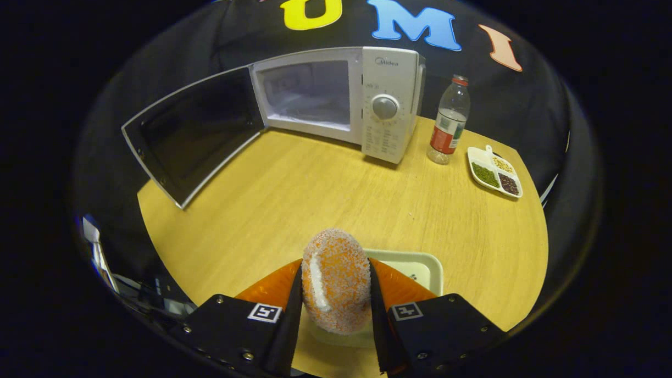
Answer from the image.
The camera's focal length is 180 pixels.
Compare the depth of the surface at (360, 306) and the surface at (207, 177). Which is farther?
The surface at (207, 177).
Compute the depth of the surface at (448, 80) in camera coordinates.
~43.3 centimeters.
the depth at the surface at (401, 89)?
~20.4 centimeters.
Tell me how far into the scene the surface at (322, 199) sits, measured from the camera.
~28.4 centimeters.
